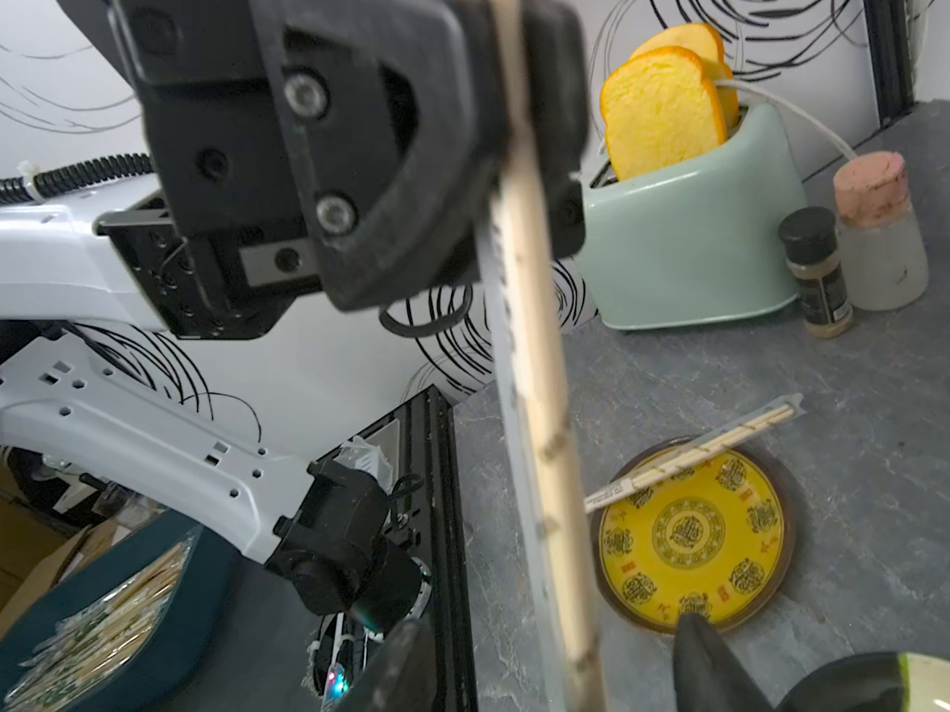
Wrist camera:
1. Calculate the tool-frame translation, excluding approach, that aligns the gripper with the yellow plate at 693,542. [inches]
right by 4.1, down by 7.7
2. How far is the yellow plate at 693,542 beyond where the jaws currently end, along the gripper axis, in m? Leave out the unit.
0.213
